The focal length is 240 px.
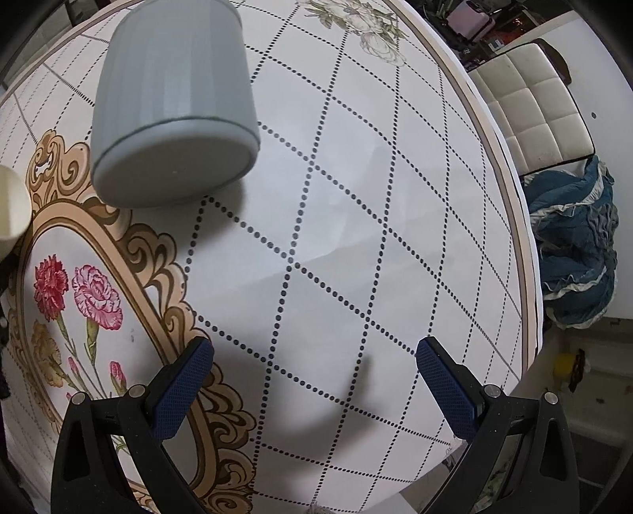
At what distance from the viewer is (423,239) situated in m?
0.17

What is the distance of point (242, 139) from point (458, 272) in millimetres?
183

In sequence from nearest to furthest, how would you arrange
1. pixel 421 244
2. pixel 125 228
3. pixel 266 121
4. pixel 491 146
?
pixel 125 228
pixel 266 121
pixel 421 244
pixel 491 146

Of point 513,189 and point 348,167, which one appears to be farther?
point 513,189

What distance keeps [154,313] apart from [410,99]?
25.6cm

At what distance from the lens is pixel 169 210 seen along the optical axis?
0.392 feet

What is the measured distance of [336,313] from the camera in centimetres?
14.7

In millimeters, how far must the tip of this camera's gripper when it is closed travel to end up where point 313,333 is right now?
14

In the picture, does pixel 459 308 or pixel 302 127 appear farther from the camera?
pixel 459 308

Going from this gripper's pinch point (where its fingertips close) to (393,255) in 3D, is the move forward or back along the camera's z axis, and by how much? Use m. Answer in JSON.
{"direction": "forward", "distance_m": 0.029}

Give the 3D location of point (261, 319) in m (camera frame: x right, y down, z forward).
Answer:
(-0.030, 0.029, 0.135)

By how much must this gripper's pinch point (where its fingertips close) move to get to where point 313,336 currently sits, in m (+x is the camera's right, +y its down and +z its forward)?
(-0.002, 0.004, 0.014)

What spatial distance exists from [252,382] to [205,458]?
0.08m

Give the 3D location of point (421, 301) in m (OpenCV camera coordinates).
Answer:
(0.078, 0.024, 0.165)

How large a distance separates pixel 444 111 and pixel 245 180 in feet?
0.67

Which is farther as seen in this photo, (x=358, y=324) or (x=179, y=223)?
(x=358, y=324)

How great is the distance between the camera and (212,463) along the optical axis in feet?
0.40

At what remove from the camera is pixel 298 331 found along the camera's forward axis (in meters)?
0.14

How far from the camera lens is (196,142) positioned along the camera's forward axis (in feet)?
0.21

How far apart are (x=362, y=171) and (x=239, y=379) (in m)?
0.15

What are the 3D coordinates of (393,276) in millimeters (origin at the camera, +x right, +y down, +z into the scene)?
(53, 5, 158)

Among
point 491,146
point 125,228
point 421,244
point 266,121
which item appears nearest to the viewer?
point 125,228

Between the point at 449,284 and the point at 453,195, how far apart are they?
2.96 inches

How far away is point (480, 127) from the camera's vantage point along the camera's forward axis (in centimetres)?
19.5

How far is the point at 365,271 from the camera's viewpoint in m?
0.15

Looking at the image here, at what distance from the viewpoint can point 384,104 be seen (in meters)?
0.16

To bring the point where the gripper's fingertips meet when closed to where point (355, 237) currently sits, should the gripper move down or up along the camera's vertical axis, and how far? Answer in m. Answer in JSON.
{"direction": "up", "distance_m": 0.056}
